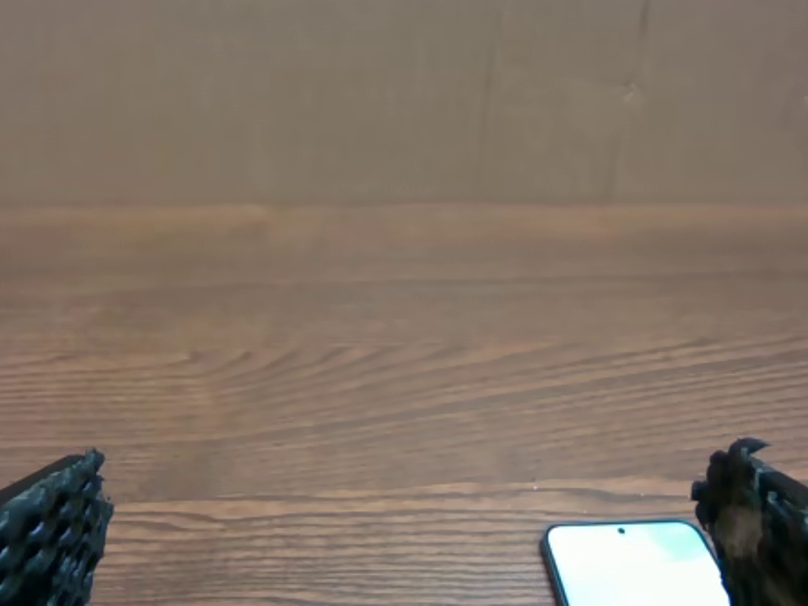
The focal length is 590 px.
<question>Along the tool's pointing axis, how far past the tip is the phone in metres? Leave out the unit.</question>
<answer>0.108</answer>
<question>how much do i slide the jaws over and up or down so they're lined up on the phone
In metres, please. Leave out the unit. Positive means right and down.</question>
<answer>[0.105, 0.156]</answer>
